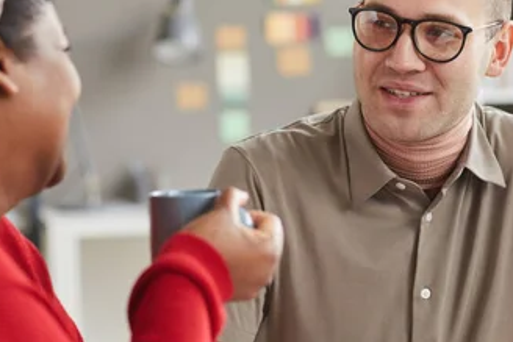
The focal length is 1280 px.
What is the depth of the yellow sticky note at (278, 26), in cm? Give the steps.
Edge pixels: (276, 11), (276, 46)
True size: about 13.6 cm
Size in the image = 46 - 11 = 35 px
Distance from the camera = focal length * true size / size in the image = 1280 * 13.6 / 35 = 497.4 cm
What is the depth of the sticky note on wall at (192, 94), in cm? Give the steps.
Edge pixels: (175, 96), (208, 96)
True size: about 12.9 cm
Size in the image = 208 - 175 = 33 px
Distance from the camera = focal length * true size / size in the image = 1280 * 12.9 / 33 = 500.4 cm
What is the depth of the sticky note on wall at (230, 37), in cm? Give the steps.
Edge pixels: (214, 37), (246, 37)
True size: about 12.4 cm
Size in the image = 246 - 214 = 32 px
Distance from the camera = focal length * true size / size in the image = 1280 * 12.4 / 32 = 496.0 cm
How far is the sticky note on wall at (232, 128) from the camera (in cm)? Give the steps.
Edge pixels: (232, 108), (232, 143)
True size: about 13.7 cm
Size in the image = 143 - 108 = 35 px
Distance from the camera = focal length * true size / size in the image = 1280 * 13.7 / 35 = 501.0 cm
